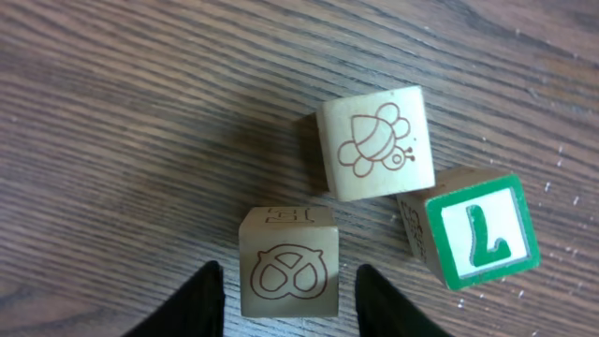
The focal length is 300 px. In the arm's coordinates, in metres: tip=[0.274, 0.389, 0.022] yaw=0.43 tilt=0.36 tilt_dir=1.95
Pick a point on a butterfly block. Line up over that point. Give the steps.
Butterfly block: at (287, 234)
Spot straight below the gripper: (296, 278)
Gap right in the image ≈ -0.003 m
Gap up in the image ≈ 0.016 m
Image right, in the arm's axes = (cos(yaw), sin(yaw)) = (cos(0.43), sin(0.43)) = (0.909, 0.417)
Image up, in the arm's axes = (-sin(yaw), cos(yaw)) = (-0.417, 0.909)
Move = gap right × image right + gap up × image up = -0.003 × (0.909, 0.417) + 0.016 × (-0.417, 0.909) = (-0.009, 0.013) m
Goal = tip + move = (0.274, 0.389) + (-0.009, 0.013) = (0.265, 0.402) m
Distance to move = √((-0.009)² + 0.013²) = 0.016 m
Lined up before moving (within 0.02 m)? 0.016 < 0.02, so yes
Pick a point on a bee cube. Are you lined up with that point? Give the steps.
Bee cube: at (375, 143)
Spot straight below the gripper: (296, 278)
Gap right in the image ≈ 0.023 m
Gap up in the image ≈ 0.042 m
Image right, in the arm's axes = (cos(yaw), sin(yaw)) = (cos(0.43), sin(0.43)) = (0.909, 0.417)
Image up, in the arm's axes = (-sin(yaw), cos(yaw)) = (-0.417, 0.909)
Move = gap right × image right + gap up × image up = 0.023 × (0.909, 0.417) + 0.042 × (-0.417, 0.909) = (0.003, 0.048) m
Goal = tip + move = (0.274, 0.389) + (0.003, 0.048) = (0.277, 0.437) m
Distance to move = √(0.003² + 0.048²) = 0.048 m
Lined up (within 0.02 m)? 0.048 ≥ 0.02, so no
